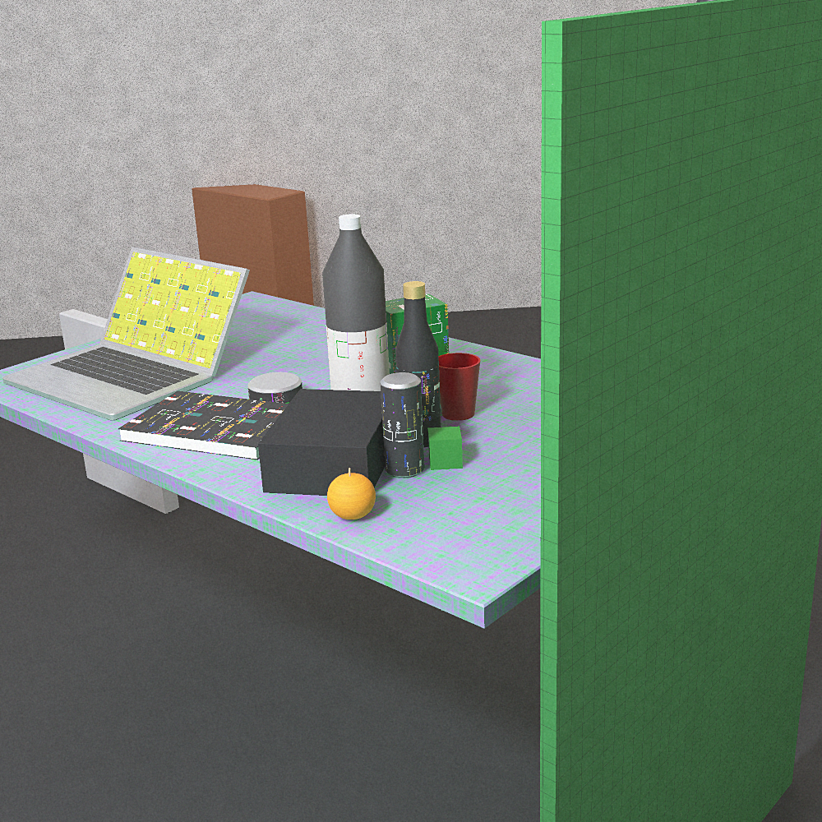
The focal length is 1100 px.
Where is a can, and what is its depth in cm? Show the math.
Location: (274, 387)
Edge pixels: (248, 387), (302, 387)
Size in pixels = 302 - 248 = 54 px
Actual size ≈ 8.3 cm
Depth = focal length · actual size / size in pixels = 1100 · 8.3 / 54 = 169.1 cm
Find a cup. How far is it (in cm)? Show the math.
Location: (459, 385)
Edge pixels: (459, 353), (459, 420)
Size in pixels = 420 - 353 = 67 px
Actual size ≈ 10.5 cm
Depth = focal length · actual size / size in pixels = 1100 · 10.5 / 67 = 172.4 cm
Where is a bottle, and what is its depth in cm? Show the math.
Location: (355, 311)
Edge pixels: (349, 214), (359, 390)
Size in pixels = √((359 - 349)² + (390 - 214)²) = 176 px
Actual size ≈ 25.1 cm
Depth = focal length · actual size / size in pixels = 1100 · 25.1 / 176 = 156.9 cm
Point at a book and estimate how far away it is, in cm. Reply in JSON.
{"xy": [205, 424], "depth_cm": 161.8}
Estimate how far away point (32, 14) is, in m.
3.802
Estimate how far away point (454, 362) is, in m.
1.665
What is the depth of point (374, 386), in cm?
159.5
